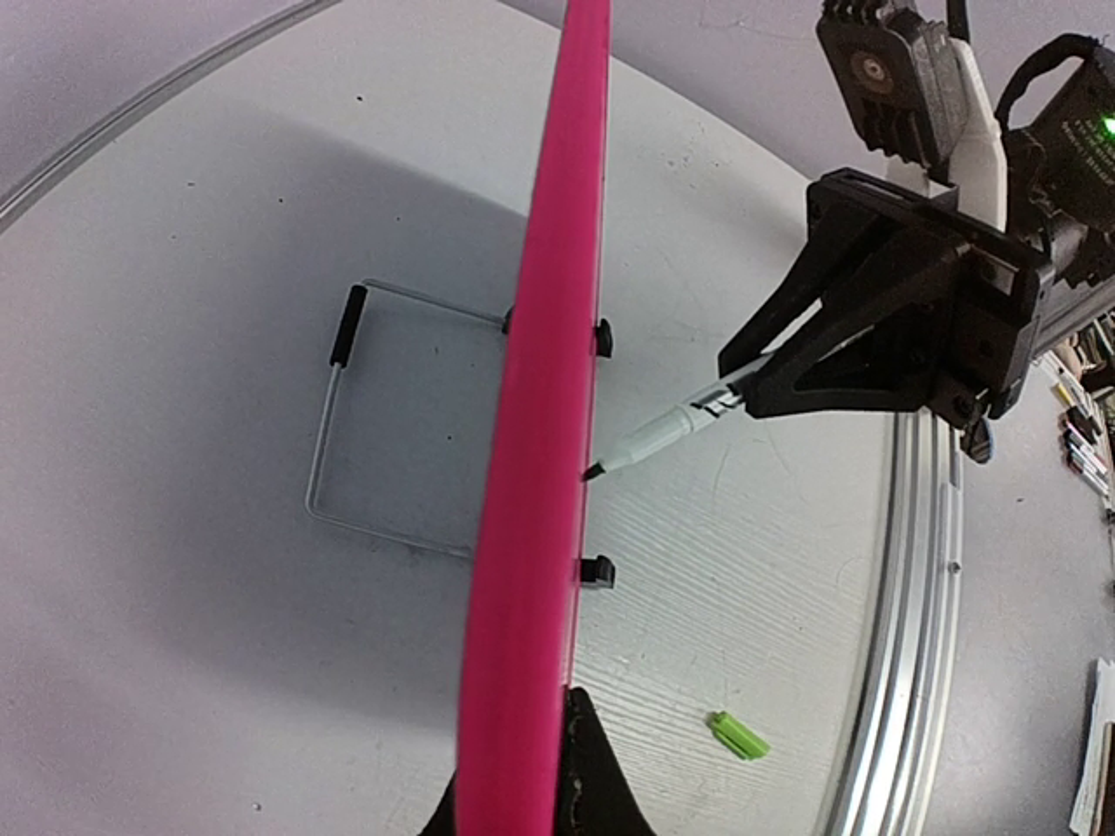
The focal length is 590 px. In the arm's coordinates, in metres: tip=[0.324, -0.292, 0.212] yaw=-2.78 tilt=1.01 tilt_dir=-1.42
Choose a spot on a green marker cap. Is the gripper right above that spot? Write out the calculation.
Green marker cap: at (750, 748)
Where the gripper would land: (416, 711)
Offset right in the image ≈ 0.197 m
Offset up in the image ≈ -0.027 m
Image right, in the arm's axes = (cos(yaw), sin(yaw)) = (cos(-2.78), sin(-2.78)) = (-0.935, -0.354)
Image up, in the arm's axes = (-sin(yaw), cos(yaw)) = (0.354, -0.935)
Move = offset right × image right + offset up × image up = 0.197 × (-0.935, -0.354) + (-0.027) × (0.354, -0.935) = (-0.194, -0.044) m
Goal = tip + move = (0.324, -0.292) + (-0.194, -0.044) = (0.130, -0.336) m
Distance to move = √((-0.194)² + (-0.044)²) = 0.199 m
Lined up (within 0.02 m)? 0.199 ≥ 0.02, so no
